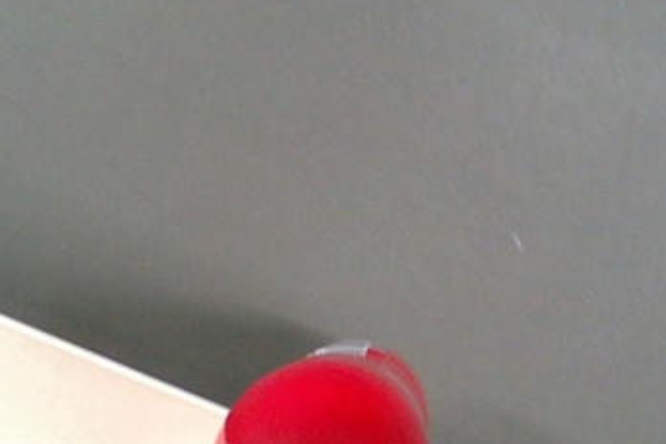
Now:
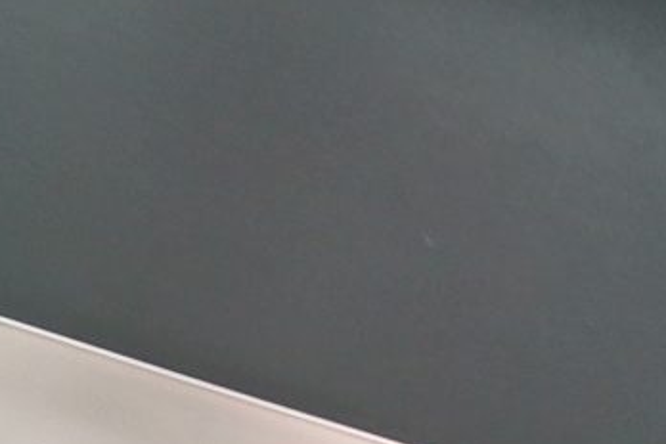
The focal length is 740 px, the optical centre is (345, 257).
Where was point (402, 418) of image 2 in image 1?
out of view
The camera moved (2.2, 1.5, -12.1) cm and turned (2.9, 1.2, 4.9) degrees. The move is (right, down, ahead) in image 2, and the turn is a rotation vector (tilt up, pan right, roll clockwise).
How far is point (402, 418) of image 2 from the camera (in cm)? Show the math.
Match in image 1: out of view, so can't triangulate
Depth by eye: about 49.7 cm
